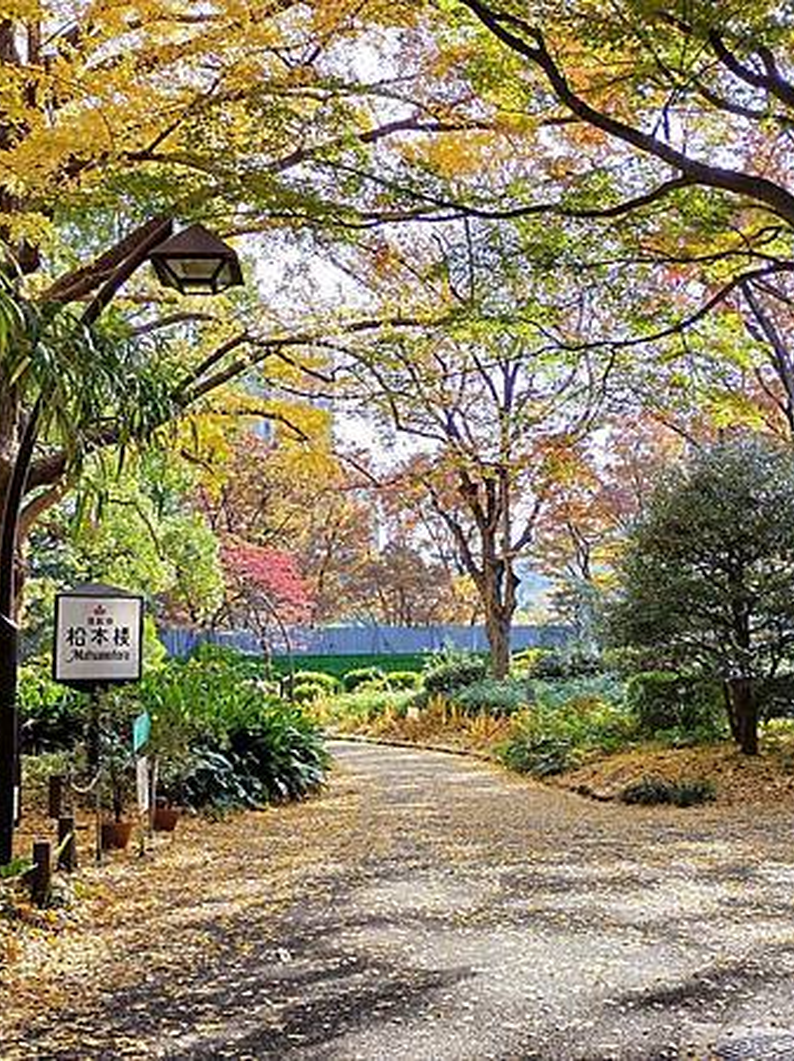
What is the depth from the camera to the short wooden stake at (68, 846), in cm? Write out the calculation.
Opposite edges: (67, 814), (67, 871)
True size parallel to the image plane: about 27.0 cm
Size in pixels = 871 - 814 = 57 px
Focal length: about 1080 px
Depth = focal length * true size / size in pixels = 1080 * 27.0 / 57 = 511.6 cm
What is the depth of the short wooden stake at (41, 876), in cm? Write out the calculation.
Opposite edges: (41, 839), (40, 906)
True size parallel to the image plane: about 27.4 cm
Size in pixels = sqrt((41 - 40)^2 + (906 - 839)^2) = 67 px
Depth = focal length * true size / size in pixels = 1080 * 27.4 / 67 = 441.7 cm
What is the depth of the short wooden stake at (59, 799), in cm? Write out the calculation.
Opposite edges: (57, 774), (57, 818)
True size parallel to the image plane: about 24.0 cm
Size in pixels = 818 - 774 = 44 px
Depth = focal length * true size / size in pixels = 1080 * 24.0 / 44 = 589.1 cm
